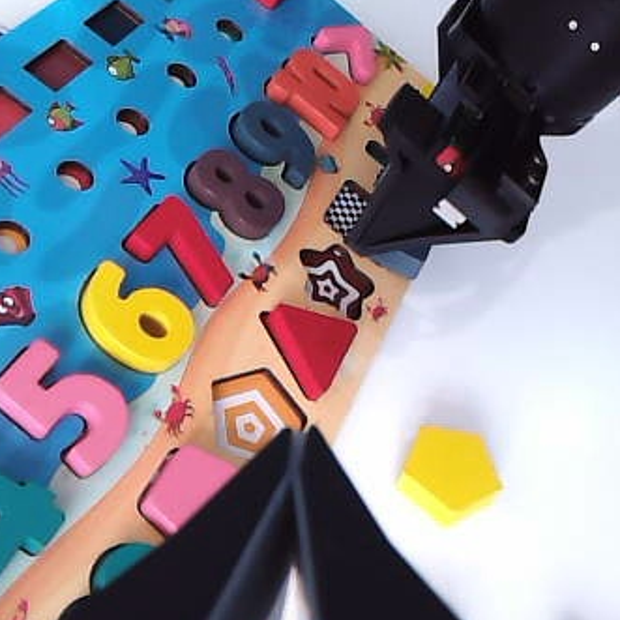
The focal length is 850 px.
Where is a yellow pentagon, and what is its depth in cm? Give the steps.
Position in the image: (448, 474)
Edges: (415, 441), (488, 503)
Span in the image = √((488 - 415)² + (503 - 441)²) = 96 px
Real span ≈ 3.4 cm
Depth = focal length × real span / span in the image = 850 × 3.4 / 96 = 30.1 cm
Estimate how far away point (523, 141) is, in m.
0.273
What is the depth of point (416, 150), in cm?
26.5
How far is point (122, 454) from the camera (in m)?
0.264
